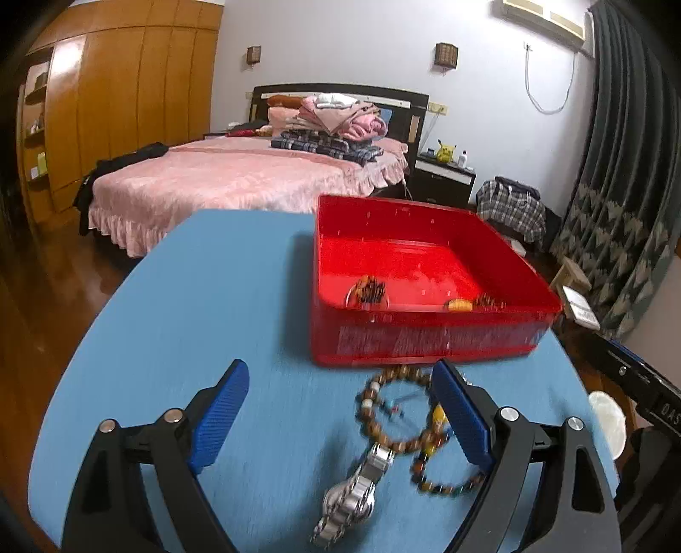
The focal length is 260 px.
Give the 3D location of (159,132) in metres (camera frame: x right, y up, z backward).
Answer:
(-2.170, 1.897, -2.135)

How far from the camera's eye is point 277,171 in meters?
0.89

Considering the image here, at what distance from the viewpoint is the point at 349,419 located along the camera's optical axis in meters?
0.17

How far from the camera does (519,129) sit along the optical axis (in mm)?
1529

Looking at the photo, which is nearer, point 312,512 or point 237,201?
point 312,512

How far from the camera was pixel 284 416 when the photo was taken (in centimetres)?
16.9

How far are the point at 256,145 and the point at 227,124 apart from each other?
6.325 feet

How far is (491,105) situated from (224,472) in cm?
259.8

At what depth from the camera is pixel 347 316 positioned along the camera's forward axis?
0.565 feet

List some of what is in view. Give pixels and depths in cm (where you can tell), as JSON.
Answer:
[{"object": "blue table", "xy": [213, 319], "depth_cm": 23.3}, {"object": "brown bead bracelet", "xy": [396, 409]}, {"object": "silver watch", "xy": [353, 498], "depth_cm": 12.1}, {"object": "red tray", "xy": [426, 340], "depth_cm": 19.4}, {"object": "pink bed", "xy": [238, 175], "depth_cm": 80.2}]

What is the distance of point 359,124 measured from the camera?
1.15 m

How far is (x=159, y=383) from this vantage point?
167 mm

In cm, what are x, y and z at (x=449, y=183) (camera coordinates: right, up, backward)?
(83.7, 82.6, -177.4)

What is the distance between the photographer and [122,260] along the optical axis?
1163 millimetres

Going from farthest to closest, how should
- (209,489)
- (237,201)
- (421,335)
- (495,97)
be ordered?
(495,97) → (237,201) → (421,335) → (209,489)

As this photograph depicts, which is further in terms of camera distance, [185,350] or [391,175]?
[391,175]

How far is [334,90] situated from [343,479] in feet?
9.06

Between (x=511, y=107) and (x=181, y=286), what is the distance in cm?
256.5
